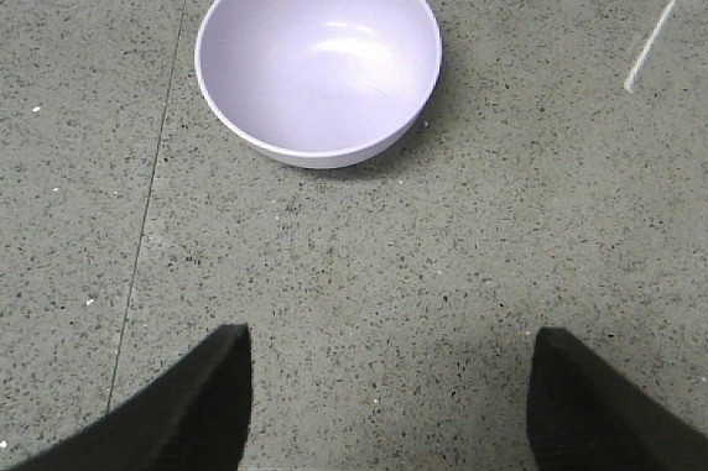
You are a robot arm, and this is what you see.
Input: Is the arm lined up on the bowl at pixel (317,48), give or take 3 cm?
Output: No.
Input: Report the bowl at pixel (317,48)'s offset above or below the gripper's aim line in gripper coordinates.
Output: Up 3.2 cm.
